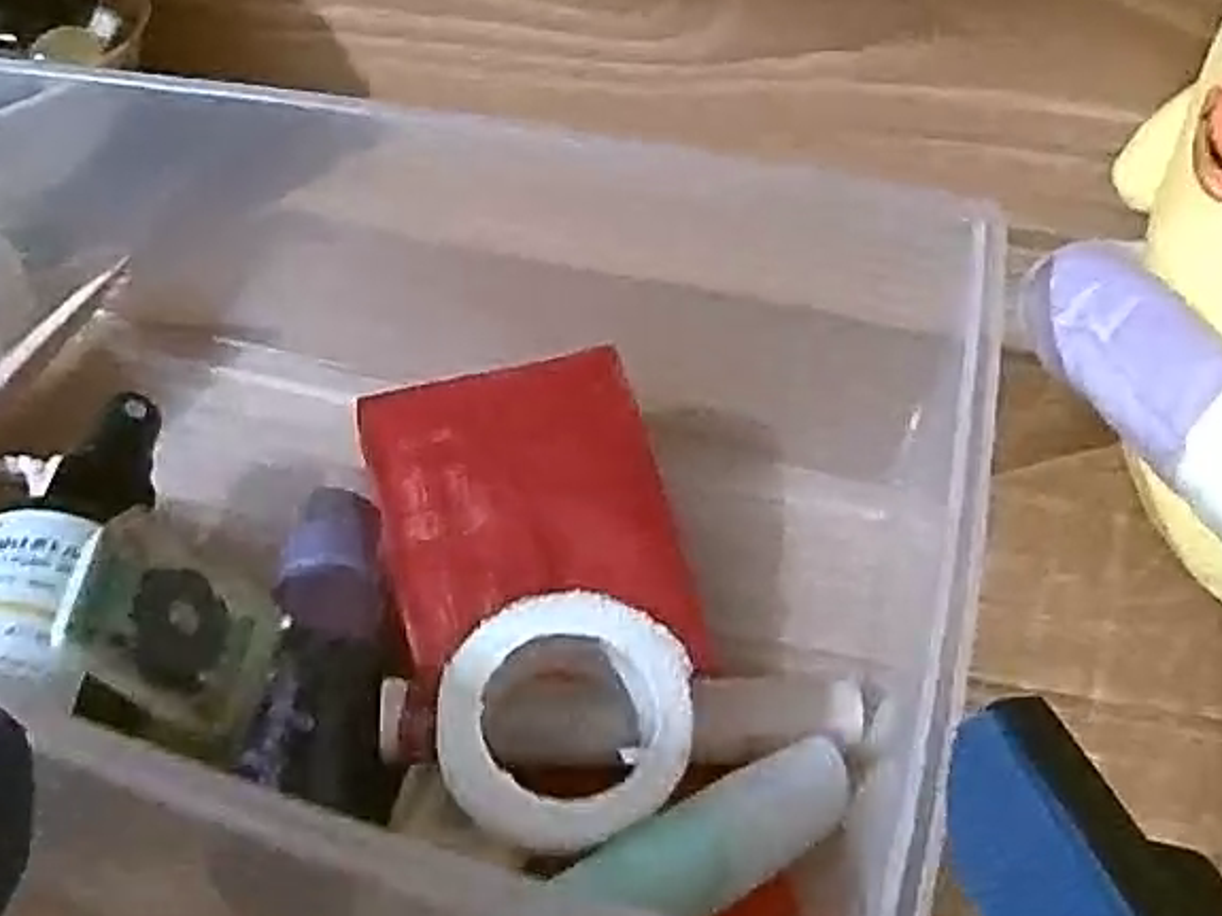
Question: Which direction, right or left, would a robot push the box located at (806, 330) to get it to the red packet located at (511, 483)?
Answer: Left.

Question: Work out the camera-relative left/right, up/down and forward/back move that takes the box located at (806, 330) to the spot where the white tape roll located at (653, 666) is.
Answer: 4.2 centimeters to the left, then 5.3 centimeters down, then 7.4 centimeters back.

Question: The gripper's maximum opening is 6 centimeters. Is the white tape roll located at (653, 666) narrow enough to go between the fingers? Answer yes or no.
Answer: Yes.

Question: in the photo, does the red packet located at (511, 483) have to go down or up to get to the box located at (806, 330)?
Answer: Up.

